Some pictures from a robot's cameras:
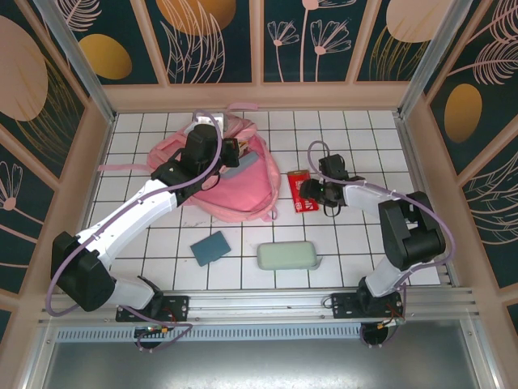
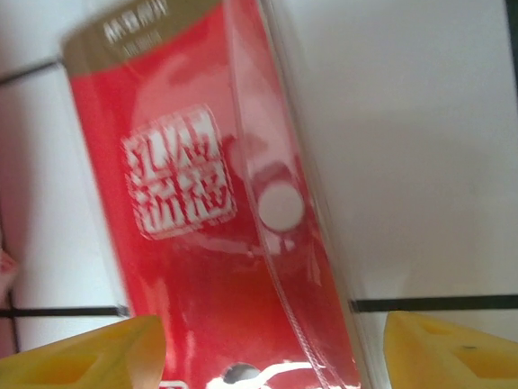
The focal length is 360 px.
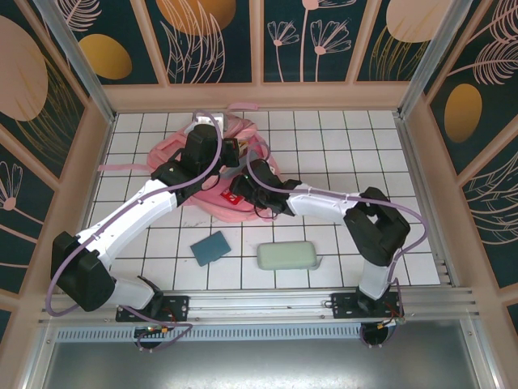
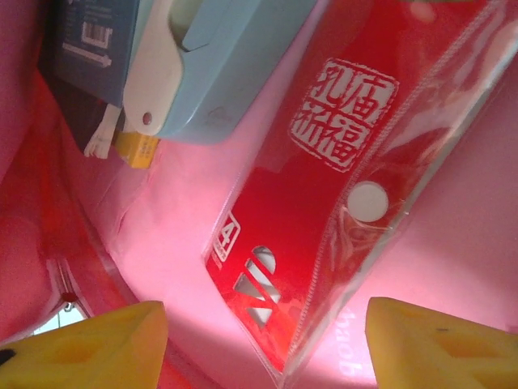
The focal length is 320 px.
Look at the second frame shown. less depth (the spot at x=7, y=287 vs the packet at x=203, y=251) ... packet at x=203, y=251
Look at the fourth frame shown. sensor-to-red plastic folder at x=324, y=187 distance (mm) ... 124
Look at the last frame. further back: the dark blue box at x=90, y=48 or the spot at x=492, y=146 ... dark blue box at x=90, y=48
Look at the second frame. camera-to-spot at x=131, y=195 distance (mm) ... 122
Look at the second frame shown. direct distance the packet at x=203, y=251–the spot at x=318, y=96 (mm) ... 59
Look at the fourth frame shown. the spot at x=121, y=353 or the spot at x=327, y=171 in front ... spot at x=121, y=353
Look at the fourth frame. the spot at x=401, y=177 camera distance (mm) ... 107
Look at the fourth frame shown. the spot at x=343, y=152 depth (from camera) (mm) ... 119
